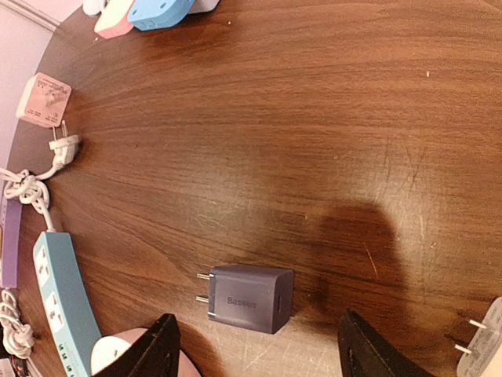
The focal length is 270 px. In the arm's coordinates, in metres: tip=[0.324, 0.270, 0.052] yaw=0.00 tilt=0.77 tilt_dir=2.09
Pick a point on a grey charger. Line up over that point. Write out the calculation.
Grey charger: pixel (249, 298)
Going straight down, the gripper lands at: (271, 321)
Offset right in the picture ≈ -0.009 m
Offset up in the picture ≈ 0.010 m
Picture right, in the arm's axes = (cos(yaw), sin(yaw)) = (cos(0.00), sin(0.00)) = (1.000, 0.000)
Picture up, in the arm's axes = (-sin(yaw), cos(yaw)) = (0.000, 1.000)
Move = offset right × picture right + offset up × picture up = -0.009 × (1.000, 0.000) + 0.010 × (0.000, 1.000) = (-0.009, 0.010) m
New position = tip + move = (0.324, 0.270) + (-0.009, 0.010) = (0.315, 0.280) m
Distance to move = √((-0.009)² + 0.010²) = 0.013 m
Already lined up (within 0.02 m)? 0.013 < 0.02, so yes
